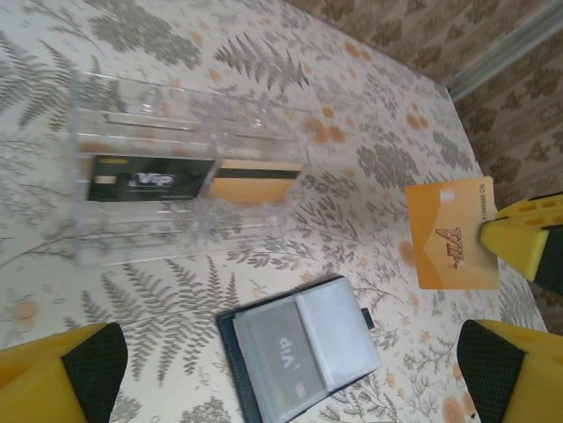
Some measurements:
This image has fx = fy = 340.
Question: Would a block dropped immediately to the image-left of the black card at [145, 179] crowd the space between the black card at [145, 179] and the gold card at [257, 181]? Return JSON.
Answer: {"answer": "no"}

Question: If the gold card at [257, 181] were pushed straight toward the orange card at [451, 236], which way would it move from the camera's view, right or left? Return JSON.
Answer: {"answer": "right"}

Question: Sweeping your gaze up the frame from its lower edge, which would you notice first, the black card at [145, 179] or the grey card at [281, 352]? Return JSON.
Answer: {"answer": "the grey card"}

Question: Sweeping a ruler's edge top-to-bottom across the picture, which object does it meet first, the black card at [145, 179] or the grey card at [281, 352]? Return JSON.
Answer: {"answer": "the black card"}

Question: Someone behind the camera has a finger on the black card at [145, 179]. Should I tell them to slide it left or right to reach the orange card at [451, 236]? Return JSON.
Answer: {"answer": "right"}

